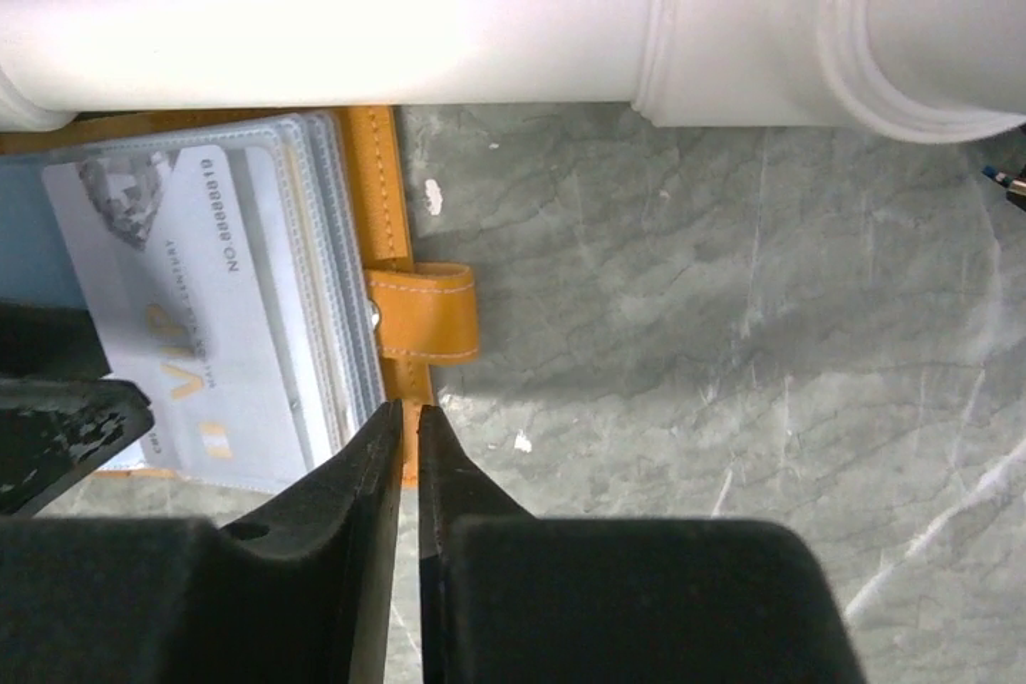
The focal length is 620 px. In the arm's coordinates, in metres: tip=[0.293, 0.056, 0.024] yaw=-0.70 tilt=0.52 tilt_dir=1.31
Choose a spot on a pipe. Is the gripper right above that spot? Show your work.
Pipe: pixel (898, 67)
Going straight down, the gripper lands at: (420, 397)
Error right in the image ≈ 0.070 m
Error up in the image ≈ 0.076 m
Image right, in the arm's axes = (cos(yaw), sin(yaw)) = (cos(-0.70), sin(-0.70)) = (0.765, -0.644)
Image up, in the arm's axes = (-sin(yaw), cos(yaw)) = (0.644, 0.765)
Move = error right × image right + error up × image up = 0.070 × (0.765, -0.644) + 0.076 × (0.644, 0.765) = (0.102, 0.013) m
Target = tip + move = (0.293, 0.056) + (0.102, 0.013) = (0.395, 0.069) m
Distance to move = √(0.102² + 0.013²) = 0.103 m
Lined up (within 0.02 m)? 0.103 ≥ 0.02, so no
